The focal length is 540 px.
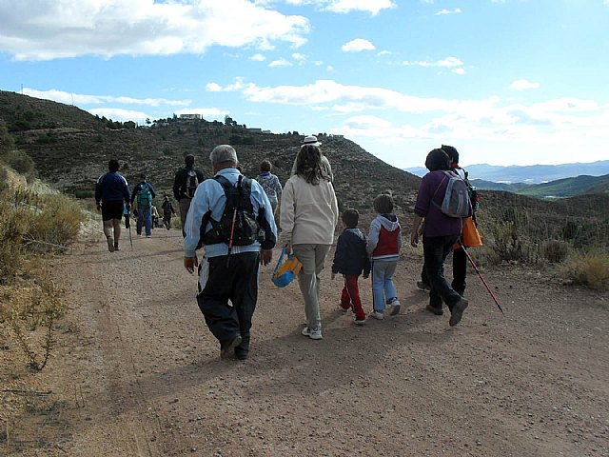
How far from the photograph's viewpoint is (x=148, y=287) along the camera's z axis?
796 centimetres

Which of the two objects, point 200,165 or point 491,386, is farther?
point 200,165

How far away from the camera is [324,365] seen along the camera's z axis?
498 cm

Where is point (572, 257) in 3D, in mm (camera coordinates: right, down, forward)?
(4215, 457, 8469)

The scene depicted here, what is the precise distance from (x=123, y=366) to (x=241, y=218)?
1703 mm

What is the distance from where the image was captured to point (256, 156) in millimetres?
54094

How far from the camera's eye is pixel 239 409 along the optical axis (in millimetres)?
4031

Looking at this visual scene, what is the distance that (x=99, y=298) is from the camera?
7.12 metres

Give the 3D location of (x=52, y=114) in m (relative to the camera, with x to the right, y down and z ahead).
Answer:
(-28.59, -12.92, 61.12)

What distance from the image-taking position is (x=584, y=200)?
25297 millimetres

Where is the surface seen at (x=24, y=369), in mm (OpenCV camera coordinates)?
(-2398, 1209, 4605)

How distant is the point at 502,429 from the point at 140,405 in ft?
8.79

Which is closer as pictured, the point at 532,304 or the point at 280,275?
the point at 280,275

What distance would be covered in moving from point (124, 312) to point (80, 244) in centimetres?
613

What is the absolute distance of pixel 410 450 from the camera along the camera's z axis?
353 centimetres

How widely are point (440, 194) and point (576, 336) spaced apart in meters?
2.15

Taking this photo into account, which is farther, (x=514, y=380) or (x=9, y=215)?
(x=9, y=215)

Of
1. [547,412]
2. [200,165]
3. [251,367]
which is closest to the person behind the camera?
[547,412]

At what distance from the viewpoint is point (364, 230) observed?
48.2 ft

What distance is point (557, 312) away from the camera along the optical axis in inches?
268

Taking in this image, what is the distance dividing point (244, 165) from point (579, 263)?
4315 centimetres

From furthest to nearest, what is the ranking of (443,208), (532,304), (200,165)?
1. (200,165)
2. (532,304)
3. (443,208)

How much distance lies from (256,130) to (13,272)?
66.8 metres
